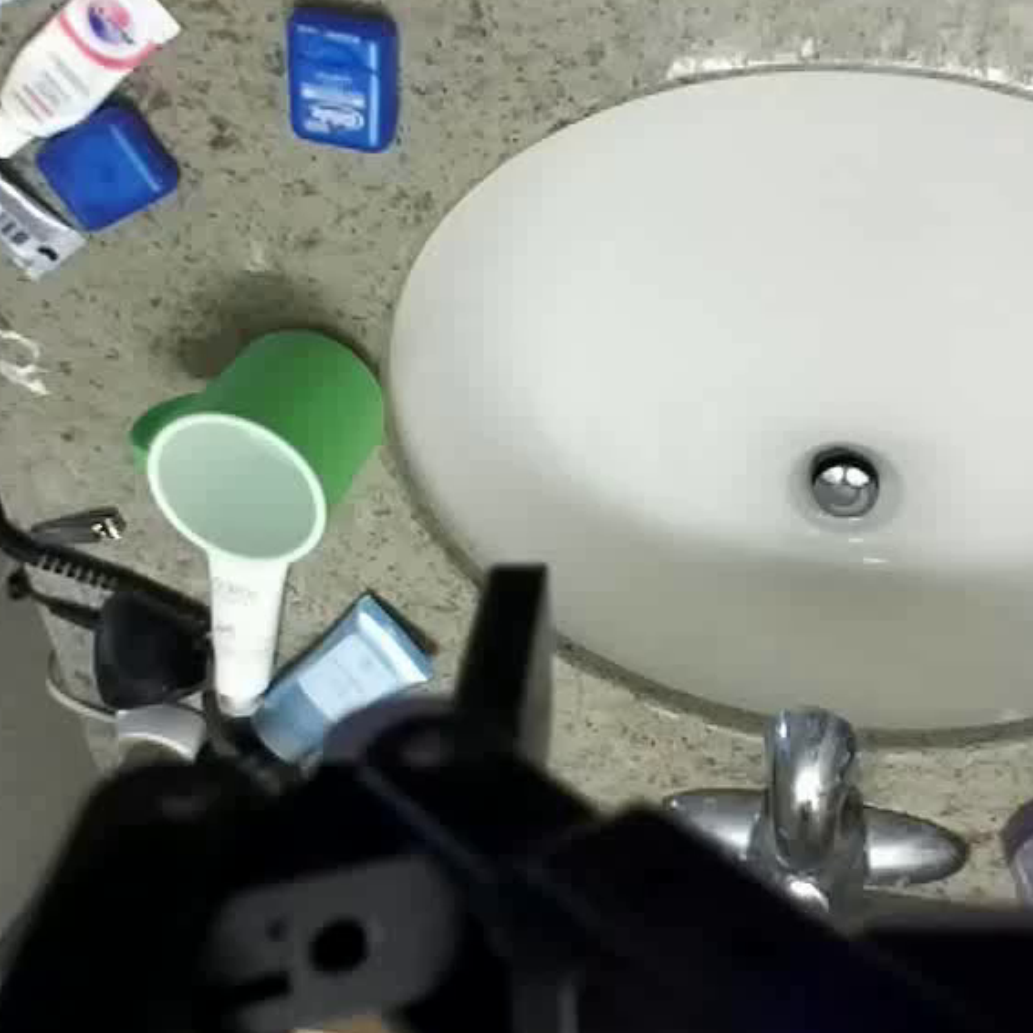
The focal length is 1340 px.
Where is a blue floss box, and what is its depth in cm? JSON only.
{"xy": [340, 42], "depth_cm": 50.9}
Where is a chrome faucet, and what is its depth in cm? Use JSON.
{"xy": [827, 845], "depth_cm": 61.9}
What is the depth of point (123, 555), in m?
0.70
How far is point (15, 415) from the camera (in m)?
0.66
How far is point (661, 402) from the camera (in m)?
0.60
